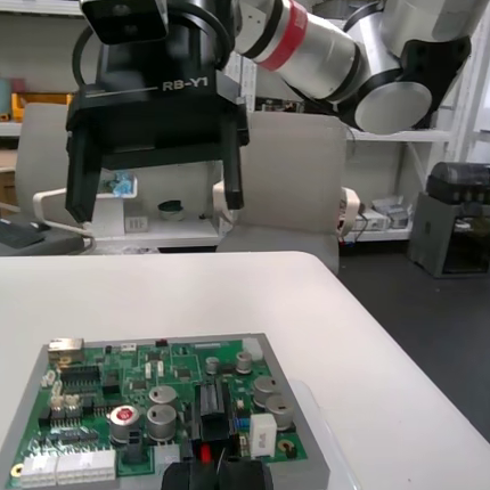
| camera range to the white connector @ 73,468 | 24 centimeters |
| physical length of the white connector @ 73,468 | 3 centimeters |
